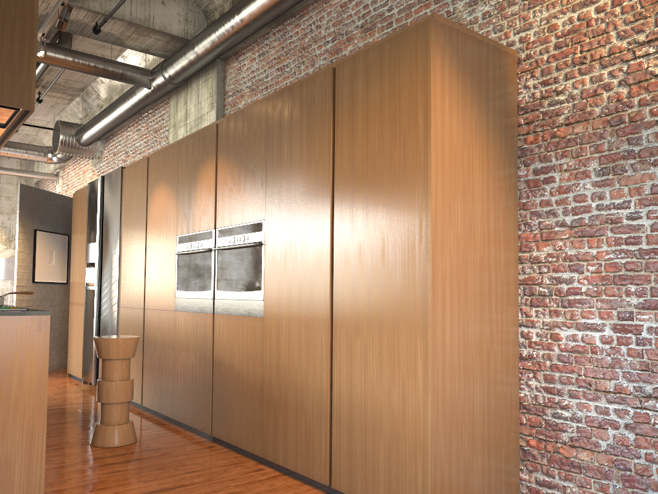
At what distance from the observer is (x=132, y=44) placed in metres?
7.66

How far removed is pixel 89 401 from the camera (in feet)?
23.4

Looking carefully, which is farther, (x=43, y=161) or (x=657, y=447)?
(x=43, y=161)

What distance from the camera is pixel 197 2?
7.54 metres

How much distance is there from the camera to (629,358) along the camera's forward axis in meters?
3.25

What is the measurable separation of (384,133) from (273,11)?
2.87 metres

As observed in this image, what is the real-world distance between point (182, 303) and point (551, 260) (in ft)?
12.2

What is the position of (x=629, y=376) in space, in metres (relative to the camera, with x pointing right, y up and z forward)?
(1.71, -0.74, 3.22)

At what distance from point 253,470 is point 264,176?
2347 mm

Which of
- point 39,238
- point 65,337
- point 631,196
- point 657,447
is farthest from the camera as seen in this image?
point 65,337

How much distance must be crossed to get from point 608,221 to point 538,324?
784mm

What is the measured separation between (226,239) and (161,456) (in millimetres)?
1945

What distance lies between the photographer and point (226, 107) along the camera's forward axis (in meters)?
7.33

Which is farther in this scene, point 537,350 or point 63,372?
point 63,372

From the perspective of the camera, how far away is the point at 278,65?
6.38 meters

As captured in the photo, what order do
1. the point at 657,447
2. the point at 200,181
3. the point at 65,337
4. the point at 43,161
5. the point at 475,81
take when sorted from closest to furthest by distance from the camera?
the point at 657,447 < the point at 475,81 < the point at 200,181 < the point at 65,337 < the point at 43,161

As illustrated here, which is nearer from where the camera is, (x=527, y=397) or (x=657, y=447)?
(x=657, y=447)

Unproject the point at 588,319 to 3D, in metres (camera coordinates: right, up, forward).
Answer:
(1.57, -0.44, 3.45)

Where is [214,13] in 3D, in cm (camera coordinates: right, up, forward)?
(-148, 301, 747)

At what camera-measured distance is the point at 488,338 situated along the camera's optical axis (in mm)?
3549

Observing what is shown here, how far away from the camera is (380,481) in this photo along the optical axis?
3466 mm

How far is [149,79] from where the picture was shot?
797 cm

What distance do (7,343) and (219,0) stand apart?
5385mm
